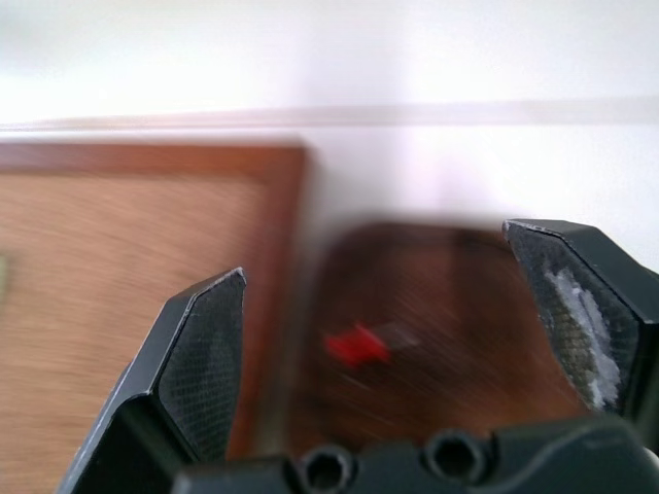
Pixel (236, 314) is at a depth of 0.09 metres.
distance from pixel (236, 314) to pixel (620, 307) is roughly 0.07 metres
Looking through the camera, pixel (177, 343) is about 0.07 metres away.
